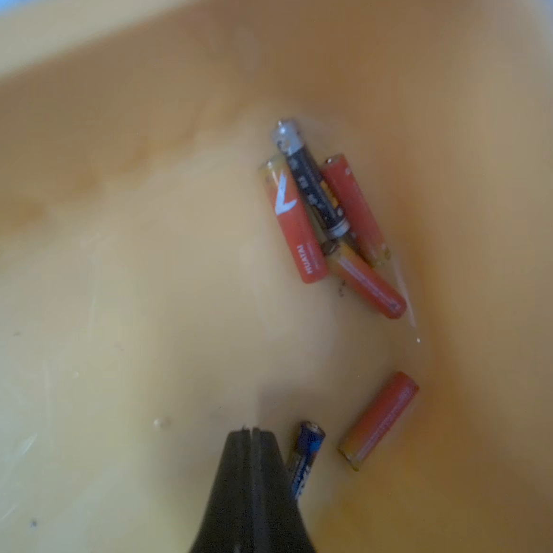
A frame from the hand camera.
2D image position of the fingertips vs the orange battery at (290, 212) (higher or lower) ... Lower.
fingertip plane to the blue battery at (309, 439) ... 21 mm.
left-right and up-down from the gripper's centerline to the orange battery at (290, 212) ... 12 mm right / 57 mm up.
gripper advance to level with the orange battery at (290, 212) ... 41 mm.
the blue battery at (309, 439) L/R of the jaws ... Right.
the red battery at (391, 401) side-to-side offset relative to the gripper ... 59 mm right.
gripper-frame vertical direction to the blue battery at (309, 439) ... Down.
